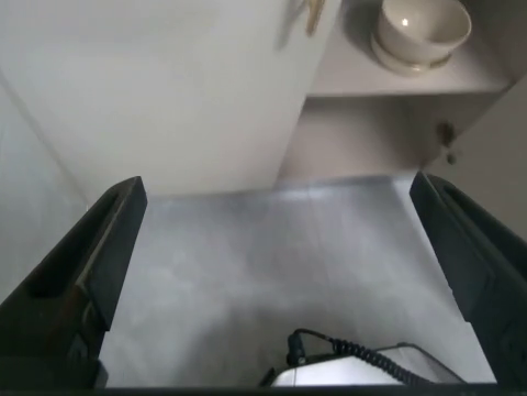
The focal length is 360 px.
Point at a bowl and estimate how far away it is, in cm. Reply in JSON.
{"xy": [424, 28], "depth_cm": 62.7}
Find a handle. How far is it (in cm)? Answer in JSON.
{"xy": [314, 18], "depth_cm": 39.1}
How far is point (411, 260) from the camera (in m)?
0.90
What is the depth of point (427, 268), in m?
0.89
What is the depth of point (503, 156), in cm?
64.9
